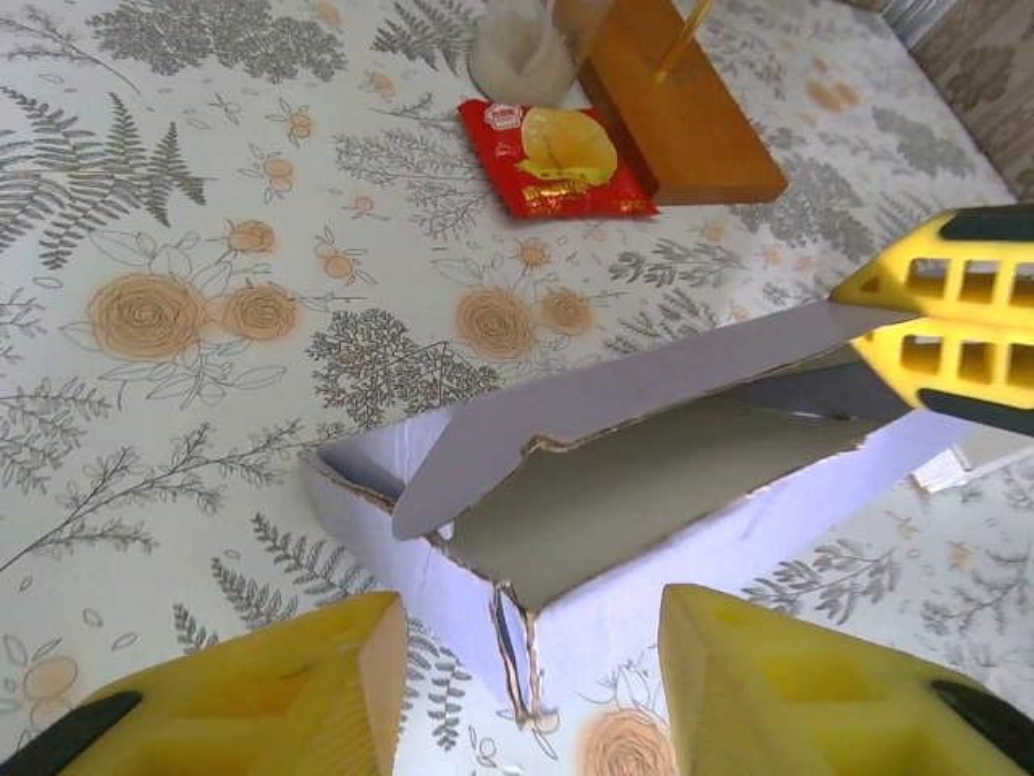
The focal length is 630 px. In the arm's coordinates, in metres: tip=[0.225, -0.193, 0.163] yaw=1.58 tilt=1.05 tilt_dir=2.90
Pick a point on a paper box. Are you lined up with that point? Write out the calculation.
Paper box: pixel (533, 602)
Spot straight below the gripper: (362, 704)
Offset right in the picture ≈ 0.011 m
Offset up in the picture ≈ 0.009 m
Picture right, in the arm's axes = (cos(yaw), sin(yaw)) = (cos(1.58), sin(1.58)) = (-0.009, 1.000)
Picture up, in the arm's axes = (-sin(yaw), cos(yaw)) = (-1.000, -0.009)
Move = offset right × picture right + offset up × picture up = 0.011 × (-0.009, 1.000) + 0.009 × (-1.000, -0.009) = (-0.009, 0.011) m
New position = tip + move = (0.225, -0.193) + (-0.009, 0.011) = (0.216, -0.182) m
Distance to move = √((-0.009)² + 0.011²) = 0.014 m
Lined up (within 0.02 m)? 0.014 < 0.02, so yes
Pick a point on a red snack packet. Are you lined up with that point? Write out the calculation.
Red snack packet: pixel (554, 165)
Spot straight below the gripper: (362, 704)
Offset right in the picture ≈ 0.070 m
Offset up in the picture ≈ 0.273 m
Picture right, in the arm's axes = (cos(yaw), sin(yaw)) = (cos(1.58), sin(1.58)) = (-0.009, 1.000)
Picture up, in the arm's axes = (-sin(yaw), cos(yaw)) = (-1.000, -0.009)
Move = offset right × picture right + offset up × picture up = 0.070 × (-0.009, 1.000) + 0.273 × (-1.000, -0.009) = (-0.274, 0.068) m
New position = tip + move = (0.225, -0.193) + (-0.274, 0.068) = (-0.049, -0.125) m
Distance to move = √((-0.274)² + 0.068²) = 0.282 m
Lined up (within 0.02 m)? 0.282 ≥ 0.02, so no
